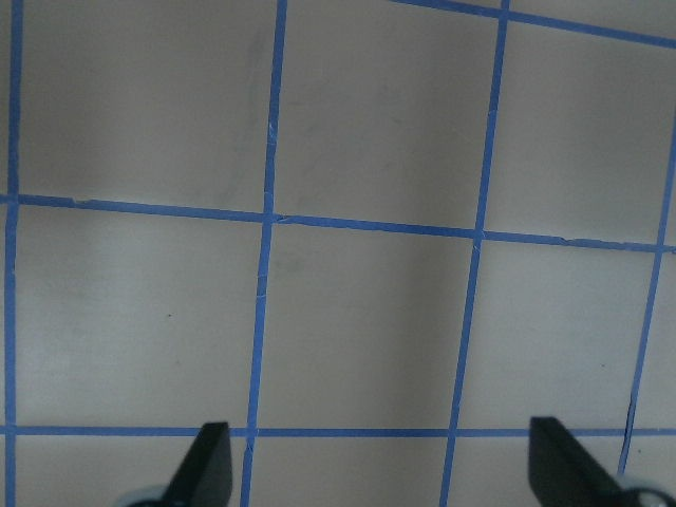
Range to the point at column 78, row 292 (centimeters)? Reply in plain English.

49.4 centimetres from the camera.

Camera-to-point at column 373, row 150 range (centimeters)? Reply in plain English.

Looks like 52.2 centimetres.

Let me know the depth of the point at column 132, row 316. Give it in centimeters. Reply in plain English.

It's about 50.6 centimetres away.

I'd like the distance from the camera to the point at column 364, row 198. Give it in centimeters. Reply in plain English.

It's roughly 52.7 centimetres from the lens.

